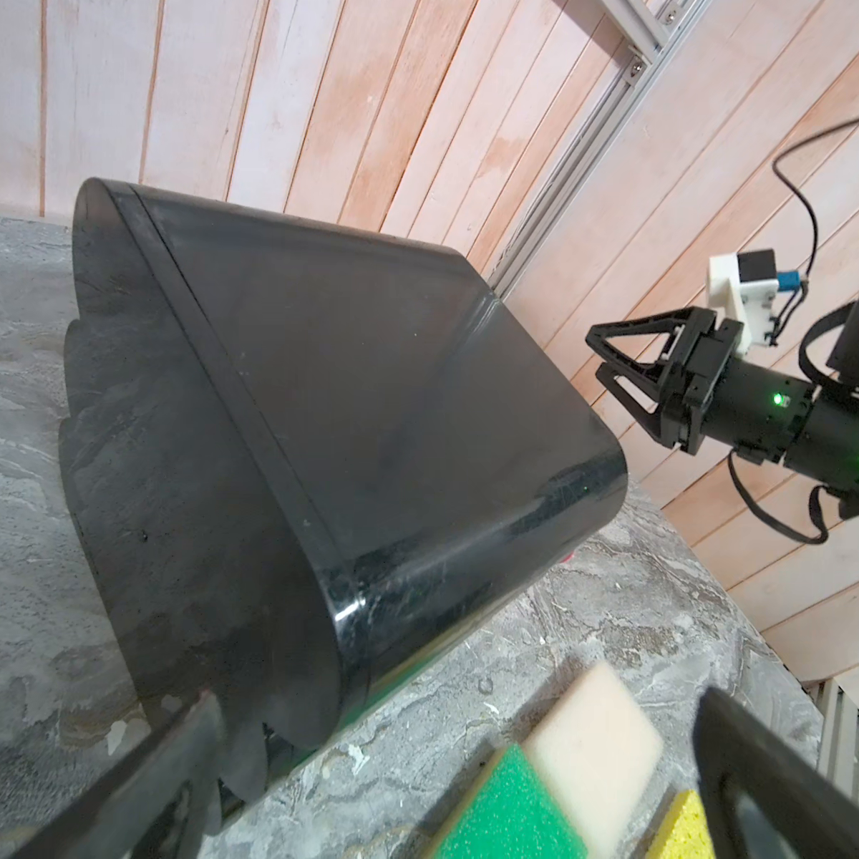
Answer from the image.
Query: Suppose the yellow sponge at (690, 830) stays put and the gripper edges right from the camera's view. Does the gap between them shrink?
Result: yes
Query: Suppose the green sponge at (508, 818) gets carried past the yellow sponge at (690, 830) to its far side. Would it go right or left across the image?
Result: right
